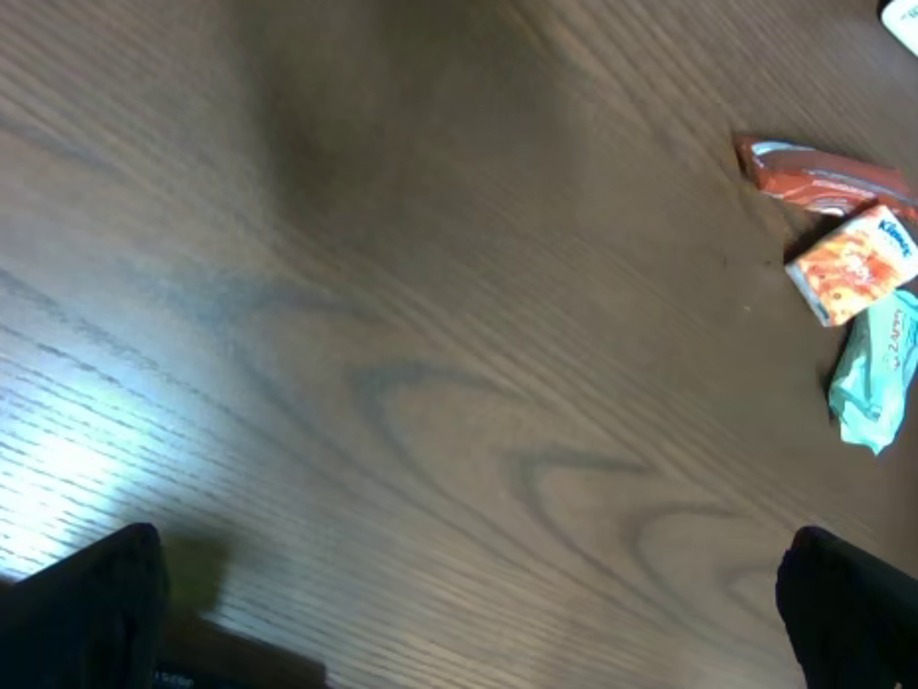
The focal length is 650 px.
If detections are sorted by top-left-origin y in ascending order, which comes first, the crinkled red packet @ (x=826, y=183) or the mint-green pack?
the crinkled red packet
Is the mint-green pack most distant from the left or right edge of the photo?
left
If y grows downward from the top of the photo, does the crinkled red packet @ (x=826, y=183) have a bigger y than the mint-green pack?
no
